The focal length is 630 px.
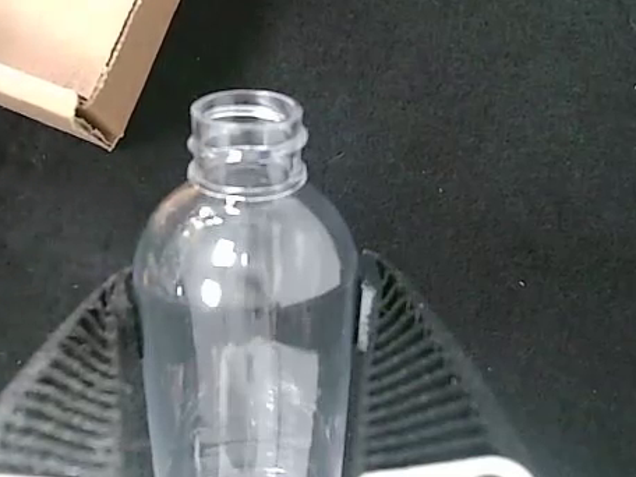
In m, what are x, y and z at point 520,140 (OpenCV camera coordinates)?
(0.066, -0.032, 0.209)

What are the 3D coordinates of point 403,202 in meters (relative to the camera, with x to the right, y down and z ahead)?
(0.028, -0.012, 0.205)

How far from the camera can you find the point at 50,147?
7.65 inches

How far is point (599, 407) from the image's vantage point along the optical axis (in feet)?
0.688

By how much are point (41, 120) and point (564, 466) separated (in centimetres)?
19.4

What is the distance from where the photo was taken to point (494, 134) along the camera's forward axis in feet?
0.683

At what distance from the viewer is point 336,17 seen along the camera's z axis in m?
0.204

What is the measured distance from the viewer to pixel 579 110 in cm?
21.1

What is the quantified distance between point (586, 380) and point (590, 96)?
91 mm

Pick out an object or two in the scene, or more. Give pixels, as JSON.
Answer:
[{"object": "clear bottle", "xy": [244, 282]}]

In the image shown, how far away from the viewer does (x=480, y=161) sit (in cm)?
20.8

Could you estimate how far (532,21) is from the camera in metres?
0.210

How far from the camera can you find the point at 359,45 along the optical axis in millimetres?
204

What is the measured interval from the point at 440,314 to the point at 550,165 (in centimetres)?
6.0

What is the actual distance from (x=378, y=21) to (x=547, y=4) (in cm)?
5.6
